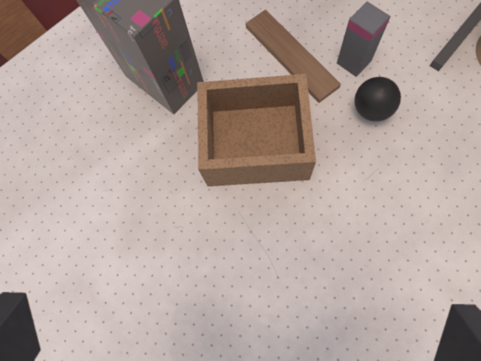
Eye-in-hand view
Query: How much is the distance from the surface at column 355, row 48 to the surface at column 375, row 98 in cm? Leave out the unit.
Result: 5.3
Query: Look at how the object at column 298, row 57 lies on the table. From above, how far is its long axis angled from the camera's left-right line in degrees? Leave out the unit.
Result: 53
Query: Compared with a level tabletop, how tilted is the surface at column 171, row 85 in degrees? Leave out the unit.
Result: 90
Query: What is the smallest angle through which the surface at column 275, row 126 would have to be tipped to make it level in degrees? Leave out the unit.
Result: 0
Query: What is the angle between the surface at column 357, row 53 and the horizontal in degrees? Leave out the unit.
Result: 90
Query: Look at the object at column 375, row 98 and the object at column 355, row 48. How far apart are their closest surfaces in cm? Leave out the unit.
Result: 1.8
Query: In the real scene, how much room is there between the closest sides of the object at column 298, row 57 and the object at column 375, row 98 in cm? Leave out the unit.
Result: 2.0
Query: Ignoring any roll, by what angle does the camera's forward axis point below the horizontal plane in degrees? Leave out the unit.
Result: 72
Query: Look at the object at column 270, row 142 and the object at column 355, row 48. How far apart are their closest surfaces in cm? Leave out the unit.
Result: 5.5
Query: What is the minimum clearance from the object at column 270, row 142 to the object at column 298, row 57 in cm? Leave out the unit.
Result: 1.1
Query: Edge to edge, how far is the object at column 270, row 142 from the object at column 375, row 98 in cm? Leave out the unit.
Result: 4.5
